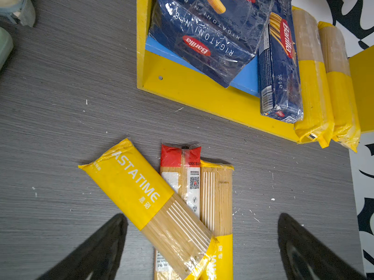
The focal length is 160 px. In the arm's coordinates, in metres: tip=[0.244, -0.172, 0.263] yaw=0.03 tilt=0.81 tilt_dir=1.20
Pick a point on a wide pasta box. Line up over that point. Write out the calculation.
Wide pasta box: at (207, 41)
Where the gripper would land: (154, 195)
Offset right in the picture: about 0.030 m
Offset up in the picture: about 0.176 m
Picture right, in the arm's axes = (cos(yaw), sin(yaw)) = (cos(0.03), sin(0.03)) = (1.000, 0.030)
Picture up, in the arm's axes = (-sin(yaw), cos(yaw)) = (-0.030, 1.000)
Move = offset right * picture right + offset up * picture up = 0.030 * (1.000, 0.030) + 0.176 * (-0.030, 1.000) = (0.025, 0.177) m
New position = tip + move = (0.244, -0.172) + (0.025, 0.177) = (0.269, 0.005) m
Distance to move = sqrt(0.025^2 + 0.177^2) = 0.179 m
Lined up before the move (within 0.02 m)? 0.179 >= 0.02, so no
